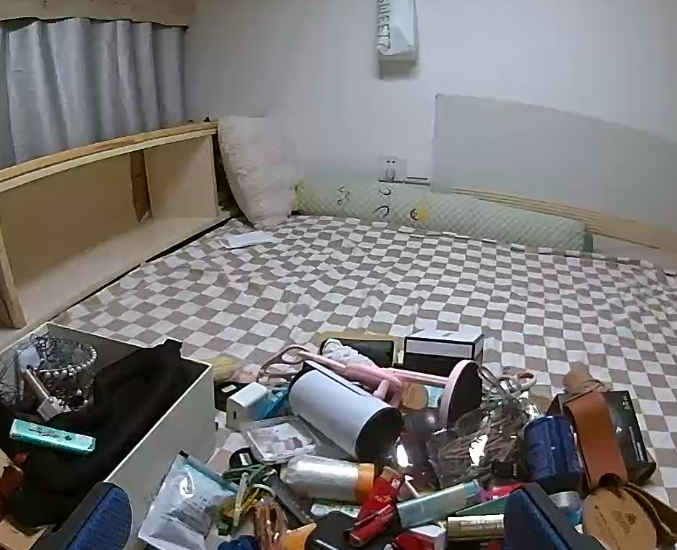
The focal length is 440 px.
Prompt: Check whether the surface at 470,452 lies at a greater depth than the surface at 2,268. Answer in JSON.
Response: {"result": false}

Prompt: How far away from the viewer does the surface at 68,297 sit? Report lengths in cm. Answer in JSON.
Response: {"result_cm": 75.7}

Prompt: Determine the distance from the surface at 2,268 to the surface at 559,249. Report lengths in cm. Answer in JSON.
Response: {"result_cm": 129.2}

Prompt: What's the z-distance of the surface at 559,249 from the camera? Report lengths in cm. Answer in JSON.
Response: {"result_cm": 113.2}

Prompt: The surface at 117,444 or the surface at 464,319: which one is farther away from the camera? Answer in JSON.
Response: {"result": "surface at 464,319"}

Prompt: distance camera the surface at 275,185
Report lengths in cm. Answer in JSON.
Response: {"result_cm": 124.5}

